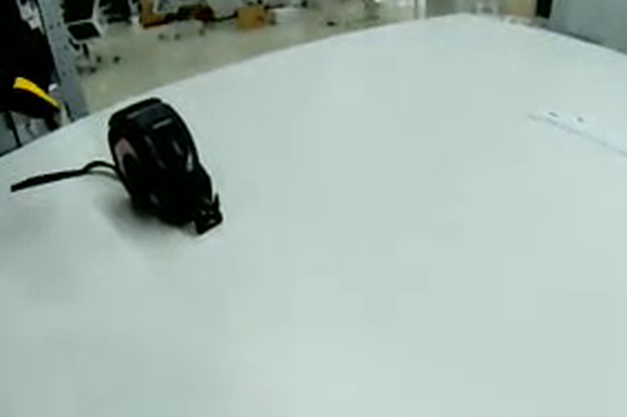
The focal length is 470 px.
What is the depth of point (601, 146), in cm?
38.0
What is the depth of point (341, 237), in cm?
31.0
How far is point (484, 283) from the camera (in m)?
0.258
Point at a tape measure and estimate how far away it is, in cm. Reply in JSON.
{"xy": [162, 162], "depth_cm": 32.5}
